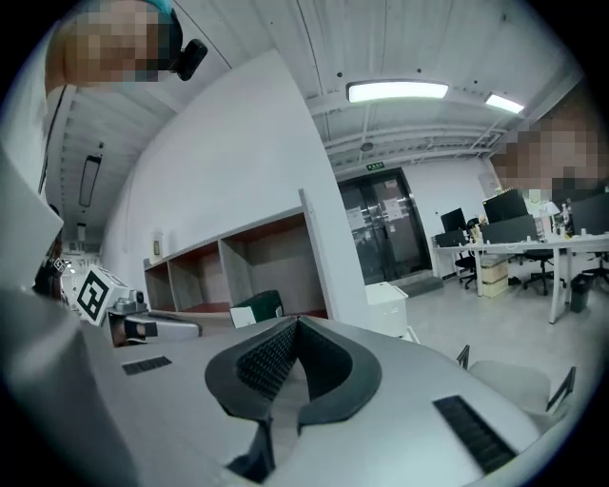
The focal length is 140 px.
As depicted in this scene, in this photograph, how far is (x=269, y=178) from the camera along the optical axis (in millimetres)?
491

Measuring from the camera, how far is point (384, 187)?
2.795m

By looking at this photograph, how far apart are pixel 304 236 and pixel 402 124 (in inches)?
108.39

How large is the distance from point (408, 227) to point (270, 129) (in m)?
3.164

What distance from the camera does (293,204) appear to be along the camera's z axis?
464mm

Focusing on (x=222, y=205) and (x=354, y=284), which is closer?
(x=354, y=284)

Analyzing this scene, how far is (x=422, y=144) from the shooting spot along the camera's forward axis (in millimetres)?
2156

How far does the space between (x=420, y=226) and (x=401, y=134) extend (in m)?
1.858

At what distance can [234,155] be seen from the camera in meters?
0.541

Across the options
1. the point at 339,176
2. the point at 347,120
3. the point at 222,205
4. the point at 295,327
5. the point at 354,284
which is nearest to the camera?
the point at 295,327

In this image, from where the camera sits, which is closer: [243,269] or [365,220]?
[243,269]

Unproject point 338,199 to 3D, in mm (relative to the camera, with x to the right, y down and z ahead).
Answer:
(107, -136, 432)

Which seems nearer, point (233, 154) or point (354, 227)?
point (233, 154)

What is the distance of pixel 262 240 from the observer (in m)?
0.476

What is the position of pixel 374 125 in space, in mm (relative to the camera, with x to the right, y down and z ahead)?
(1083, -1811, 1710)

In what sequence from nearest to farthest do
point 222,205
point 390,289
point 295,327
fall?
point 295,327 → point 222,205 → point 390,289

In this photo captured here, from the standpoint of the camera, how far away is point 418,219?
2.567 meters

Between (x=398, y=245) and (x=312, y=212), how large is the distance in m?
3.018

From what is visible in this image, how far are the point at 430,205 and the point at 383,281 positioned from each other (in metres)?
1.924

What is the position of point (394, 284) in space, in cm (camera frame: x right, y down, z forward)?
(188.9, 88.2, 264.9)

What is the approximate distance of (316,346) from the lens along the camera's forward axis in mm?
82

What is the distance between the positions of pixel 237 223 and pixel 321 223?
0.314 meters

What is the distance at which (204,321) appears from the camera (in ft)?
1.727
